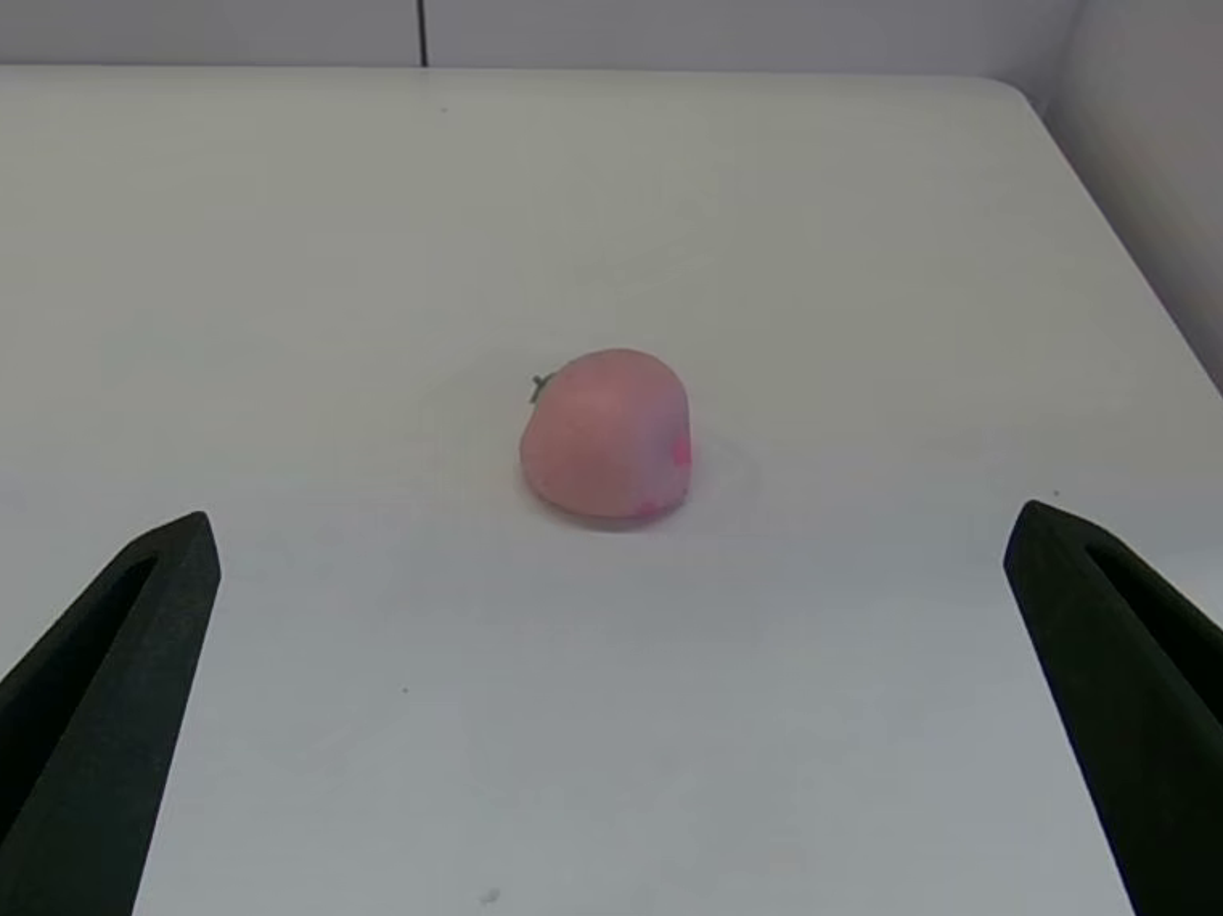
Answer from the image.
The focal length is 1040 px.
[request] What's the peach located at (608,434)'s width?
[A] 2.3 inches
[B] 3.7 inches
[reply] [A]
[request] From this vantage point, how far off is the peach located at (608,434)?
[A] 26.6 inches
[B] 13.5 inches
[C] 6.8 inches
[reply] [B]
